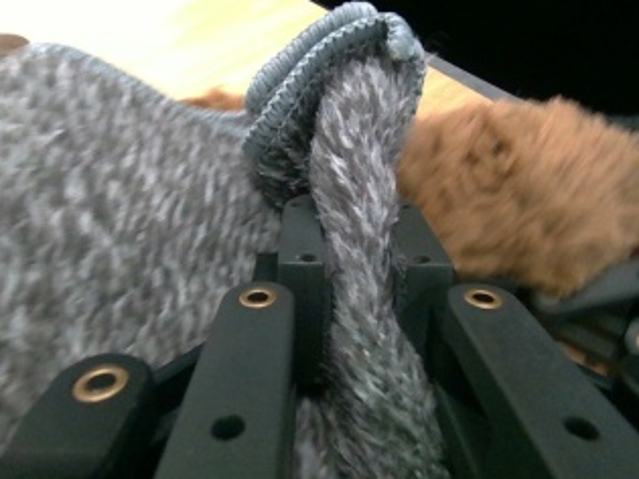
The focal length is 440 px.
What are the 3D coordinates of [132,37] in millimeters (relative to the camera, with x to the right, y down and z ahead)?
(-150, -162, 351)

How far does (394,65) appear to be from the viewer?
103mm

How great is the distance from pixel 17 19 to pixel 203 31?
0.474 feet

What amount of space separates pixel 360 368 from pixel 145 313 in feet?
0.20

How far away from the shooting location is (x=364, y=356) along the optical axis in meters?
0.08

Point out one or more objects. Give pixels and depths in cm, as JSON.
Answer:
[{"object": "ribbed hem", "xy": [315, 57], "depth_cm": 10.0}]

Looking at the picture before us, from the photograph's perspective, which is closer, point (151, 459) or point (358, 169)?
point (151, 459)

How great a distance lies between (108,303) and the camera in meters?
0.11

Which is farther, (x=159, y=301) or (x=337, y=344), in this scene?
(x=159, y=301)

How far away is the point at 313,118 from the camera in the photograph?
10.8cm

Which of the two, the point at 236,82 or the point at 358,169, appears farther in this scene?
the point at 236,82

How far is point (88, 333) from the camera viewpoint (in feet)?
0.35

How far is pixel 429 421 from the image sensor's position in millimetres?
77

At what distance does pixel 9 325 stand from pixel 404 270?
3.55 inches

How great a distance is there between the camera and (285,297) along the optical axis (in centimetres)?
7.7

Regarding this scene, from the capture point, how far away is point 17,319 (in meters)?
0.10

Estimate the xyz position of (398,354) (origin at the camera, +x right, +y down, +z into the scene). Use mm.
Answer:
(15, 21, 82)

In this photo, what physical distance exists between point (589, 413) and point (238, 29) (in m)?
0.40
